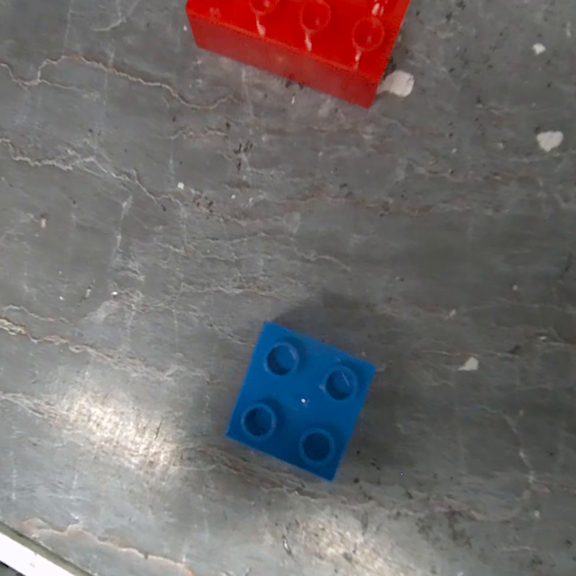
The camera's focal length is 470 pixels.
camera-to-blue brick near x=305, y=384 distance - 12.3 cm.
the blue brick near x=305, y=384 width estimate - 3.1 cm.
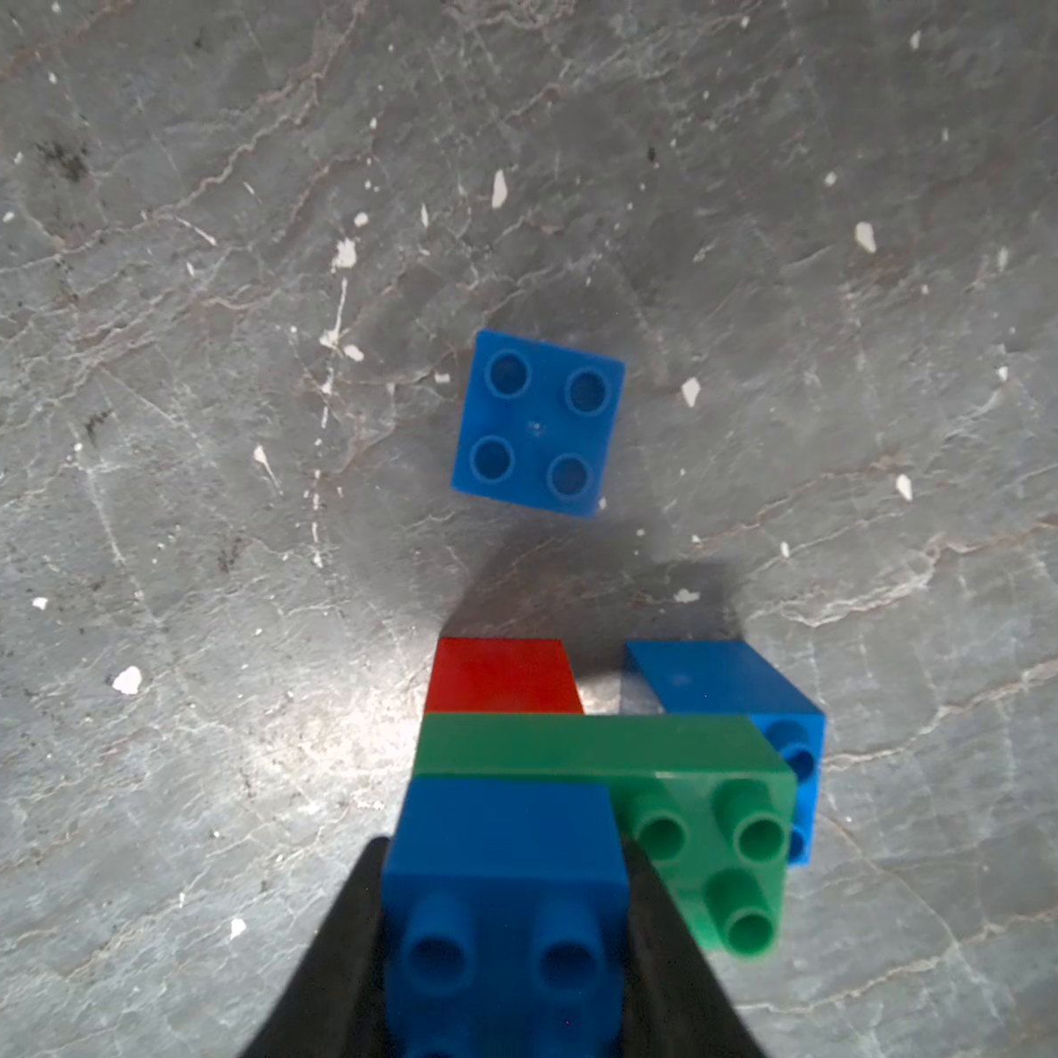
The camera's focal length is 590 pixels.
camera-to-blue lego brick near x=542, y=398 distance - 11.6 cm.
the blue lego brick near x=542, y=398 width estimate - 2.9 cm.
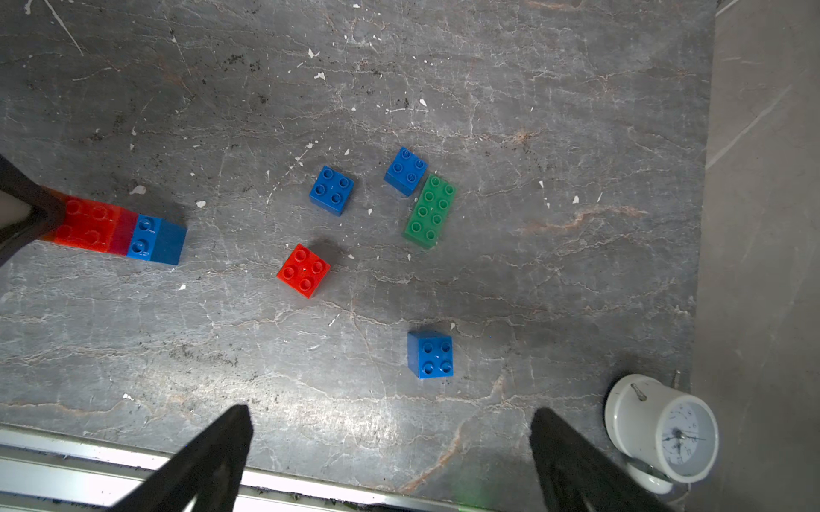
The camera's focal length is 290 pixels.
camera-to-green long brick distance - 28.7 cm.
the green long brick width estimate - 3.2 cm.
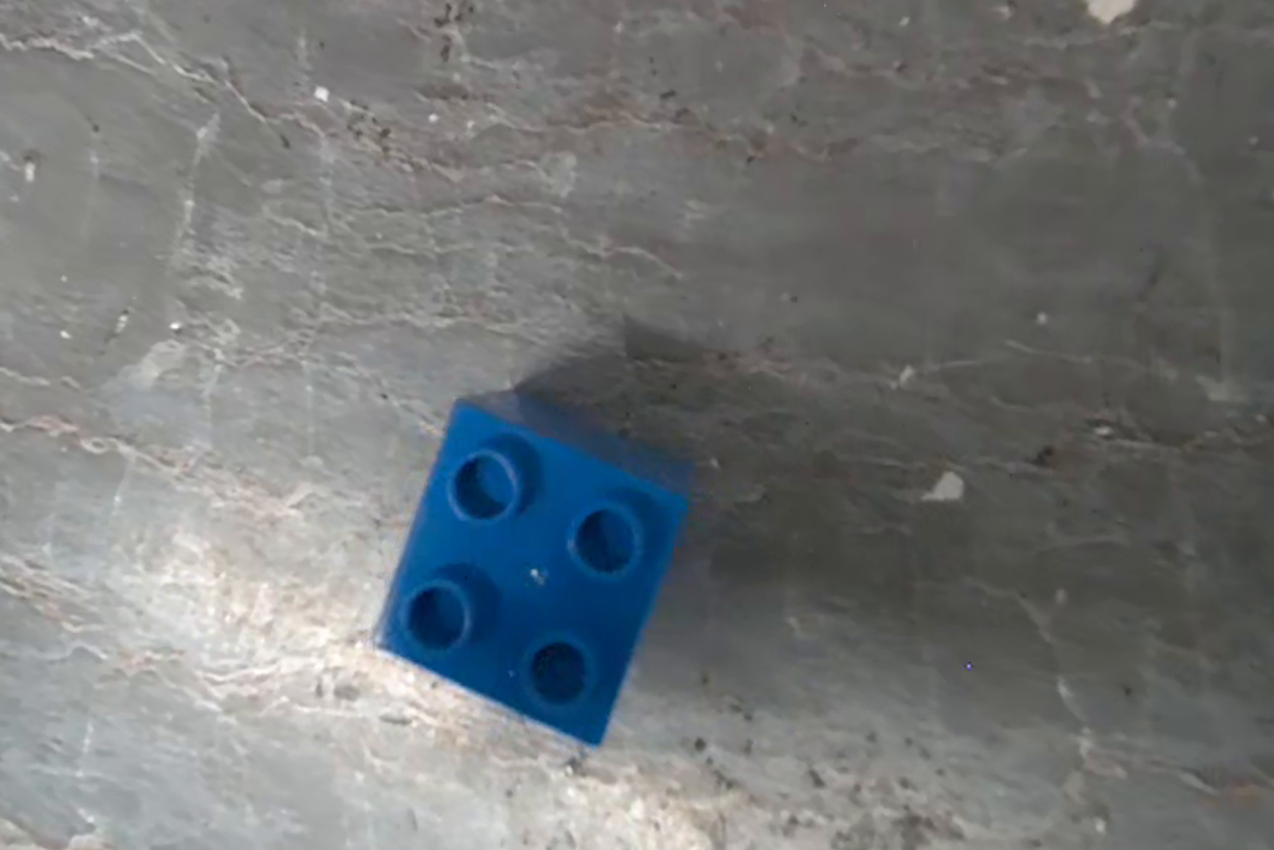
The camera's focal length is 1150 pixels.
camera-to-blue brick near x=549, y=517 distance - 14.2 cm.
